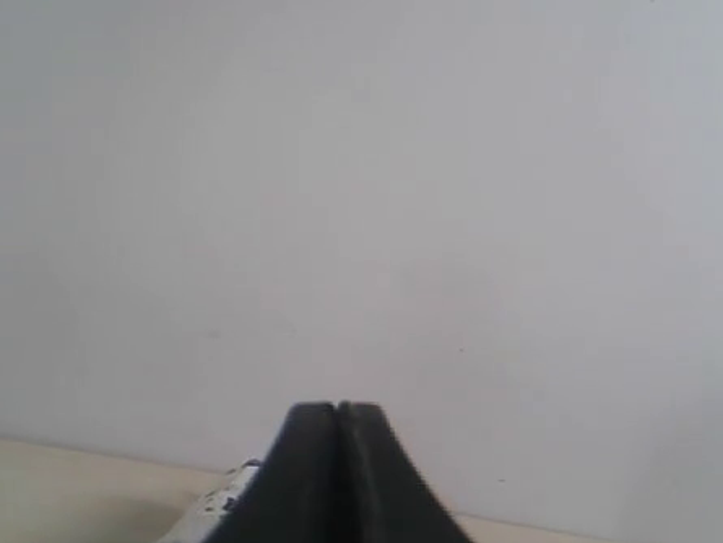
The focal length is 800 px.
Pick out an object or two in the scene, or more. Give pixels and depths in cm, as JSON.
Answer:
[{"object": "bottle", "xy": [179, 537], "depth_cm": 51.3}]

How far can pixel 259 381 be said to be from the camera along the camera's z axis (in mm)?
721

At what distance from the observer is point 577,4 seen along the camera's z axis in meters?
0.714

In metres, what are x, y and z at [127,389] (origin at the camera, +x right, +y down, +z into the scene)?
(-0.202, 0.101, 0.688)

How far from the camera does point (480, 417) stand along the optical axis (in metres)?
0.800

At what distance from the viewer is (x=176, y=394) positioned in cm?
70.1

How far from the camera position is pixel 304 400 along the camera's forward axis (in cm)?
73.9

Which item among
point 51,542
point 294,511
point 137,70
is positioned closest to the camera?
point 294,511

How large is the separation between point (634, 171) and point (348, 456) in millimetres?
736

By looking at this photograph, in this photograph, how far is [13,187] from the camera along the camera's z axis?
2.035 feet

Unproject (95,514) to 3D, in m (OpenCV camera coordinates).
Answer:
(-0.199, 0.181, 0.601)

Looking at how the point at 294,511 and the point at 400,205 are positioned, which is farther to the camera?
the point at 400,205

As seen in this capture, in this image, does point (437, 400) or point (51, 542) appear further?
point (437, 400)

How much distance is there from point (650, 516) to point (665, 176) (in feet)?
1.223

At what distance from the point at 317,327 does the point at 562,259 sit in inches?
9.77

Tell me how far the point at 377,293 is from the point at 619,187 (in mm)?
257

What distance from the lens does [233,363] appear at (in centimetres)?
70.9

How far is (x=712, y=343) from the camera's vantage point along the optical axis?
855 mm
